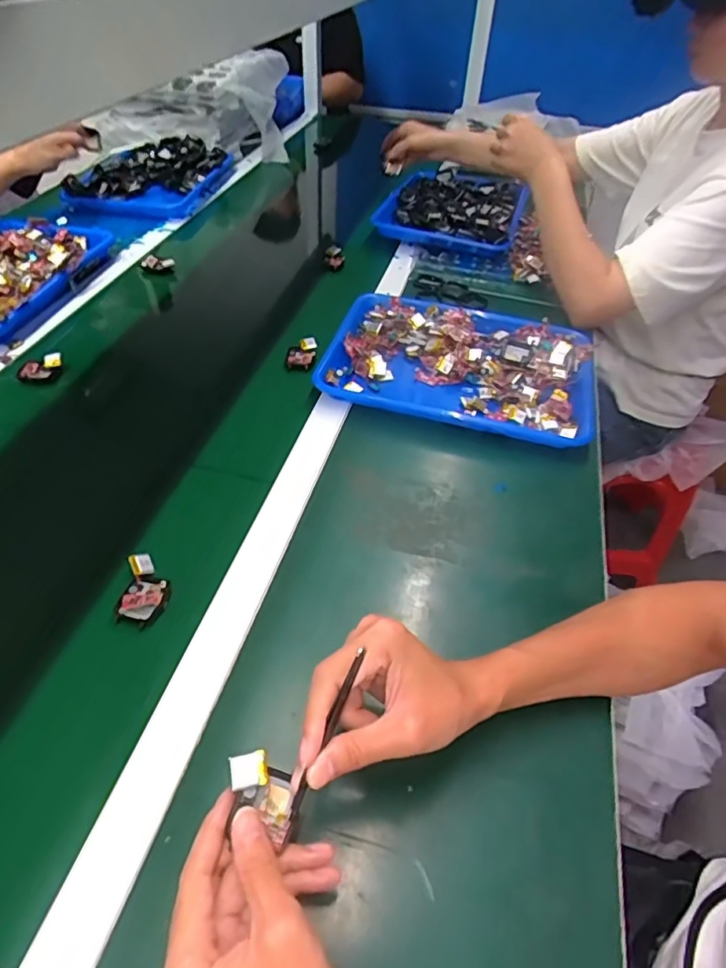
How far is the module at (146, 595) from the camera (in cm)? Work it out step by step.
Endpoints: (149, 555), (132, 623)
Real size ≈ 6.2 cm
Size in the image = √((149 - 132)² + (623 - 555)²) = 70 px
Focal length ≈ 560 px
Distance = focal length · real size / size in the image = 560 · 6.2 / 70 = 49.6 cm
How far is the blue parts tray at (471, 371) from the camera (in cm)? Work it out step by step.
Endpoints: (333, 338), (596, 396)
Real size ≈ 34.8 cm
Size in the image = √((596 - 333)² + (396 - 338)²) = 269 px
Distance = focal length · real size / size in the image = 560 · 34.8 / 269 = 72.4 cm
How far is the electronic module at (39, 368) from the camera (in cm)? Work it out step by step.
Endpoints: (17, 378), (63, 362)
Real size ≈ 6.2 cm
Size in the image = √((63 - 17)² + (378 - 362)²) = 49 px
Distance = focal length · real size / size in the image = 560 · 6.2 / 49 = 70.9 cm
